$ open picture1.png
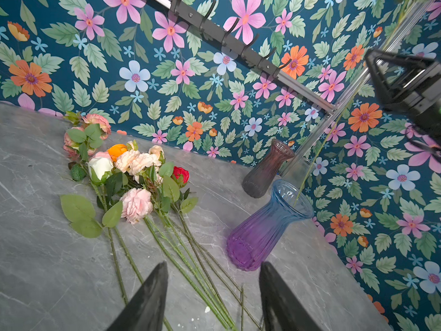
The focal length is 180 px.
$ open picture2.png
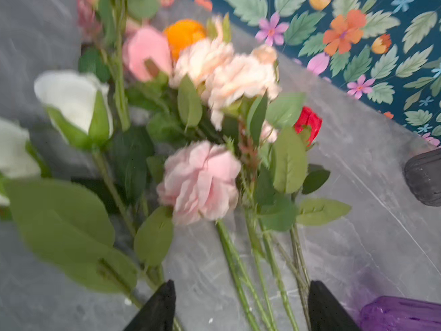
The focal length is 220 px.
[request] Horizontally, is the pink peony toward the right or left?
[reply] left
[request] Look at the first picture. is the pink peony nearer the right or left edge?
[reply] left
